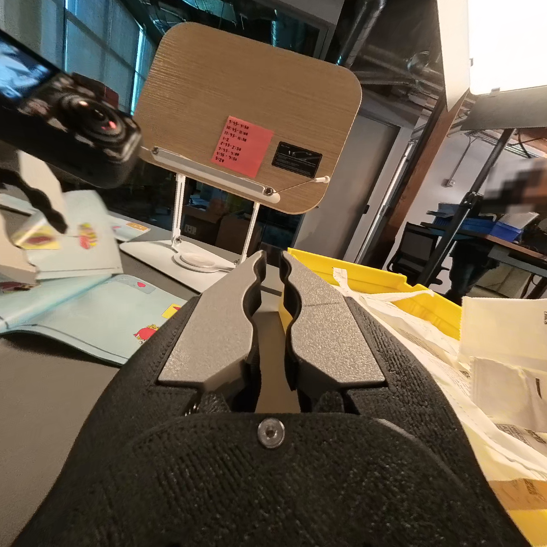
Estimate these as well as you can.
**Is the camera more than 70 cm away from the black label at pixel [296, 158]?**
no

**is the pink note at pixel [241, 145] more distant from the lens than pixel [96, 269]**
yes

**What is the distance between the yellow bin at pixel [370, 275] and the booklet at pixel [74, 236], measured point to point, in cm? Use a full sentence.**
A string stretched from the yellow bin at pixel [370, 275] to the booklet at pixel [74, 236] would measure 39.6 cm.

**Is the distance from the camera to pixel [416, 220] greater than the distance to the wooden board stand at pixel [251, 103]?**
yes

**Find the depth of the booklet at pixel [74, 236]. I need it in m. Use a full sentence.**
Along the camera's viewing axis, the booklet at pixel [74, 236] is 0.255 m out.

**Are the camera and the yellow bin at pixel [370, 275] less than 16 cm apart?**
no

